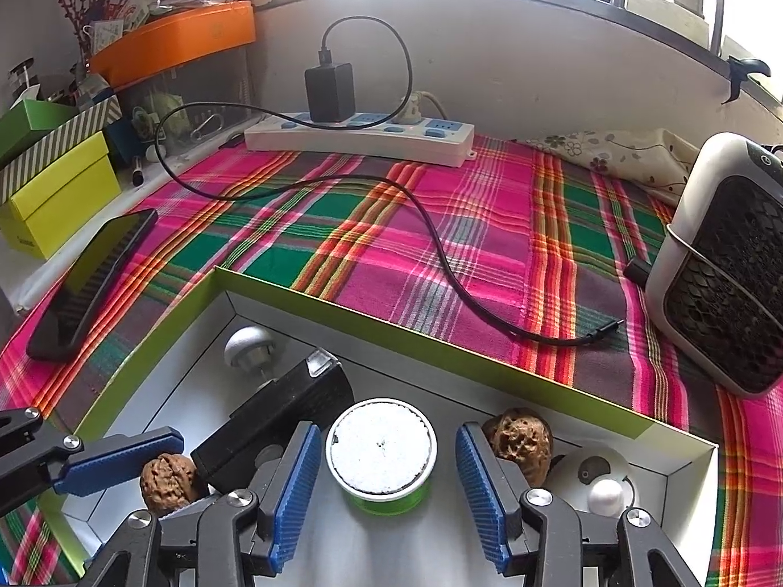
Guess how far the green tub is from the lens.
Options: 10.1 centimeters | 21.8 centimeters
10.1 centimeters

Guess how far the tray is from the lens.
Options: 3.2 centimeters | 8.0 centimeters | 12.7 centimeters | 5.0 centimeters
12.7 centimeters

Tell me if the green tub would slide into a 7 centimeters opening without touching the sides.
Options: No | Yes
Yes

